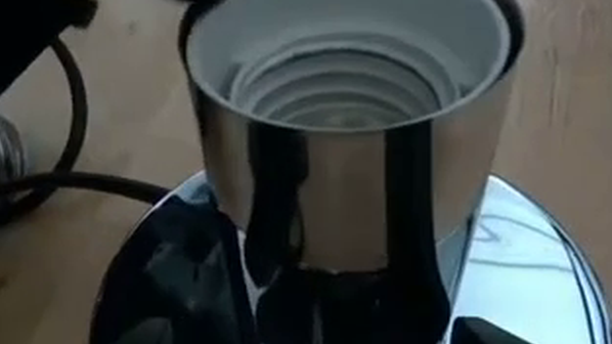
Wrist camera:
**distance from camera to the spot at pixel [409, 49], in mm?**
Approximately 91 millimeters.

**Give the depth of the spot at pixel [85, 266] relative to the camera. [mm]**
Approximately 160 millimeters.

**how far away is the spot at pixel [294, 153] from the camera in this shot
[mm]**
Approximately 76 millimeters.

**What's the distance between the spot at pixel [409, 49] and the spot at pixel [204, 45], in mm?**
Approximately 28 millimeters.

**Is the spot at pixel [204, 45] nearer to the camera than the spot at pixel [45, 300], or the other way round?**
The spot at pixel [204, 45].

